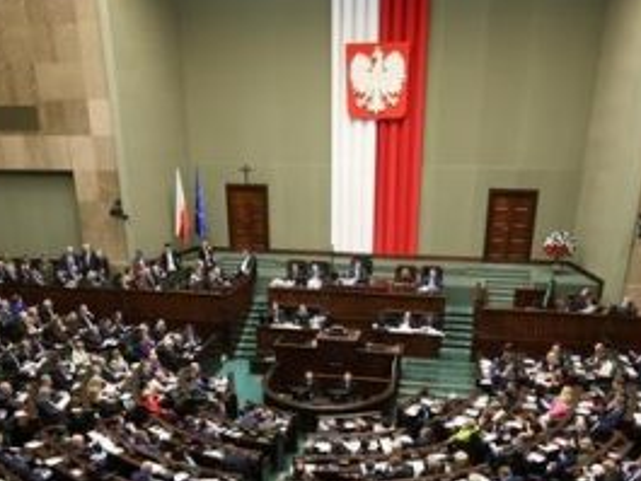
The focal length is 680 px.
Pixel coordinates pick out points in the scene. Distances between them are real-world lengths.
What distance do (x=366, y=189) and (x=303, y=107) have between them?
10.0 feet

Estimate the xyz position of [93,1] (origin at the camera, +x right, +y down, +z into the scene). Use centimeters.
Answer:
(-568, -581, 1806)

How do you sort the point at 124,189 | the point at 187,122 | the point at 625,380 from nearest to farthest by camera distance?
the point at 625,380, the point at 124,189, the point at 187,122

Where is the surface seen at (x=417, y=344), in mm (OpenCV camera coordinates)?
(2160, 2383, 15140)

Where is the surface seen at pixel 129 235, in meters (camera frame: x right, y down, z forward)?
(-5.28, -0.04, 19.02)

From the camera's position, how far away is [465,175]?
818 inches

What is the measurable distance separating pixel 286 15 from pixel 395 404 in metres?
12.6

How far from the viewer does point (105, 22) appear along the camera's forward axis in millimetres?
17968

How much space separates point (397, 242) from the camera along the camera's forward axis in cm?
2131

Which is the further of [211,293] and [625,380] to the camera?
[211,293]

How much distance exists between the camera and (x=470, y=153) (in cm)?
2068

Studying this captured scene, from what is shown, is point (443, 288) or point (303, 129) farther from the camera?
point (303, 129)

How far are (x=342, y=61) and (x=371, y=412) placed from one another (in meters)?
11.6

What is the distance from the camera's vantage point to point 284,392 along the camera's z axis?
45.3 ft

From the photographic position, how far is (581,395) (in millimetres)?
11575

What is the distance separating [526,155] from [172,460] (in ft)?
48.4

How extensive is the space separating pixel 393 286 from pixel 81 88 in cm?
963

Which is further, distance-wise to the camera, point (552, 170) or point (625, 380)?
point (552, 170)

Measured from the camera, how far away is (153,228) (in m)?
19.9

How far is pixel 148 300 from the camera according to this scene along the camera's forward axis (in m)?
16.2

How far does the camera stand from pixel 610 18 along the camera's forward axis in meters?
19.1

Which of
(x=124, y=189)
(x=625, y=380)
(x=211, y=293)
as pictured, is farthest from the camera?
(x=124, y=189)

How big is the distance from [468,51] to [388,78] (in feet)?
7.54
